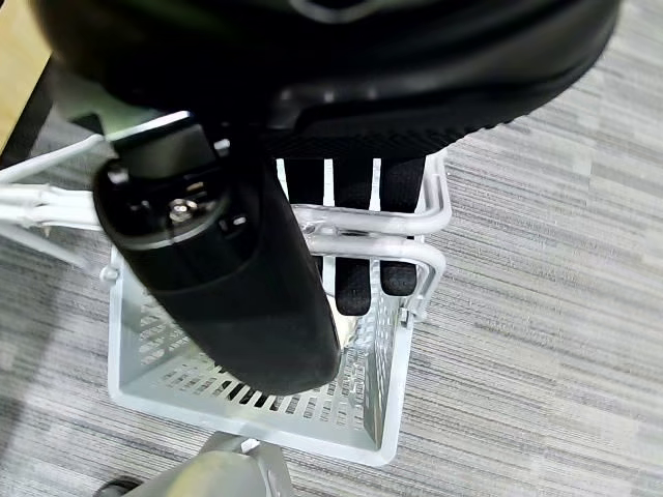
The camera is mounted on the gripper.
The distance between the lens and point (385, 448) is 11.0 inches.
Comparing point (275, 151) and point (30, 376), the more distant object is point (30, 376).
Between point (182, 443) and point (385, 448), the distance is 17.7 inches.
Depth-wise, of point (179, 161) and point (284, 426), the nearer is point (179, 161).
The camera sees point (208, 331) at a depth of 2.6 inches.
